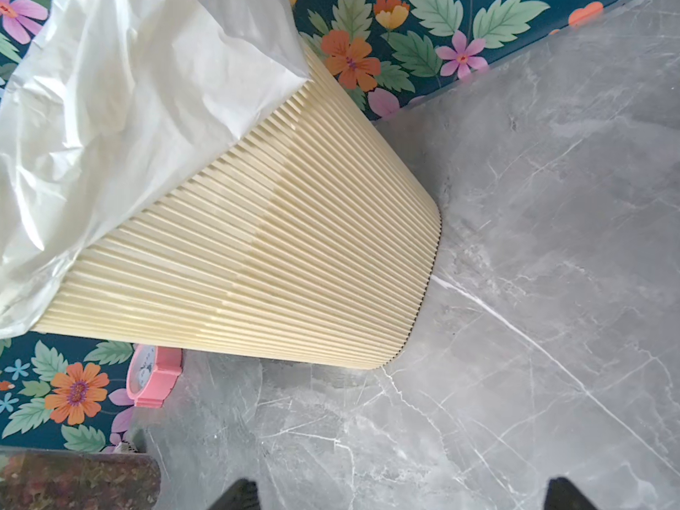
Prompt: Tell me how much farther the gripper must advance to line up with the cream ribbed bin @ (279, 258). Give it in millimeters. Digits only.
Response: 159

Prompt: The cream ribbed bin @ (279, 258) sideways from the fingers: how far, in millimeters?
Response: 73 left

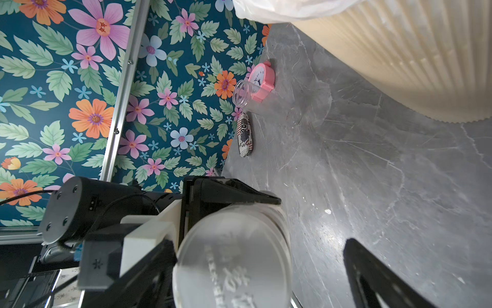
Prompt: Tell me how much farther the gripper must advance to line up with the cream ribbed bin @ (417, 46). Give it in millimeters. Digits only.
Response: 52

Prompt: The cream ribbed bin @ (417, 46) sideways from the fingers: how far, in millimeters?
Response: 93 right

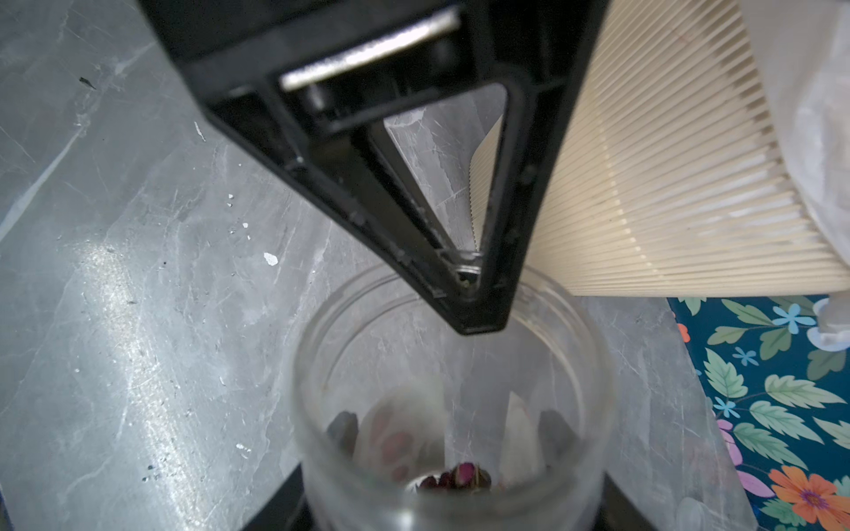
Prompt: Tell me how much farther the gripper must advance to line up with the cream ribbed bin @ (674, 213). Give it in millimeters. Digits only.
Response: 84

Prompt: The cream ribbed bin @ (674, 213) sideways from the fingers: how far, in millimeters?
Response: 119 right

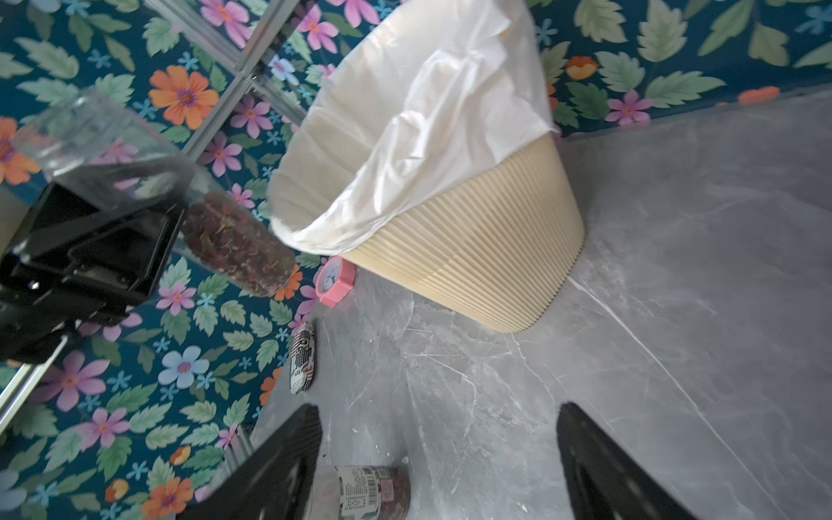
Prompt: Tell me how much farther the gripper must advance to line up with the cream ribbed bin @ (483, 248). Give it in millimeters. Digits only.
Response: 178

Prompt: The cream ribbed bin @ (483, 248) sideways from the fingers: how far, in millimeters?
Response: 48 right

